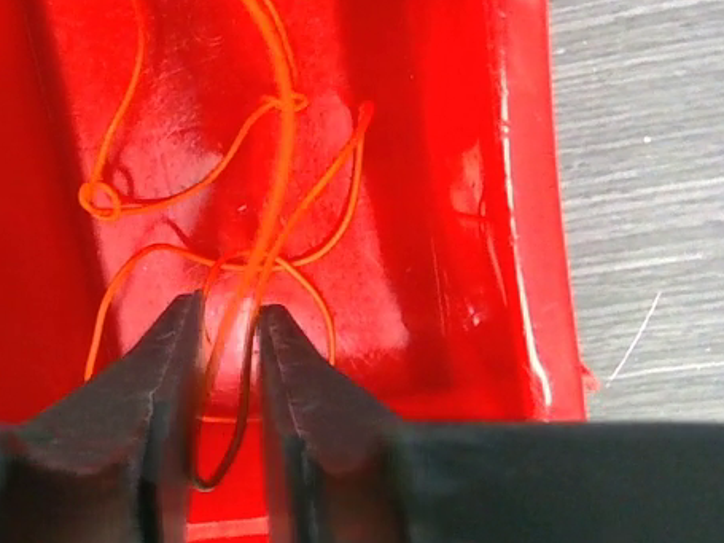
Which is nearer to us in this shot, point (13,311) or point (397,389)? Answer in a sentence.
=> Of point (13,311) and point (397,389), nearest the camera position is point (13,311).
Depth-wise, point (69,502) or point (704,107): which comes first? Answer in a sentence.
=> The nearer to the camera, of point (69,502) and point (704,107), is point (69,502).
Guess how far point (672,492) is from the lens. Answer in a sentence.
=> Seen from the camera, point (672,492) lies at a depth of 3.6 centimeters.
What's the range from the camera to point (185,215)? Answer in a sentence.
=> Relative to the camera, point (185,215) sits at a depth of 18.7 centimeters.
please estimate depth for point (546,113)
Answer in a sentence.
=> Point (546,113) has a depth from the camera of 11.1 centimeters.
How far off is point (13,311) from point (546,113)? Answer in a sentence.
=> The estimated distance from point (13,311) to point (546,113) is 11.5 centimeters.
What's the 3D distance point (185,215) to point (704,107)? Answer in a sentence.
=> Measured point to point, point (185,215) and point (704,107) are 13.7 centimeters apart.
